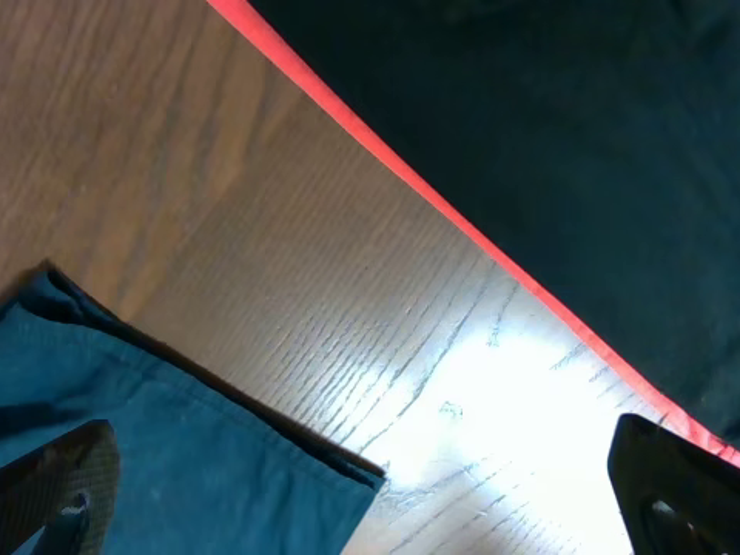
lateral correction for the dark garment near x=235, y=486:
8 centimeters to the left
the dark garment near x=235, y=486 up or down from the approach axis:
down
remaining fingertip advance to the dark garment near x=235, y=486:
16 centimeters
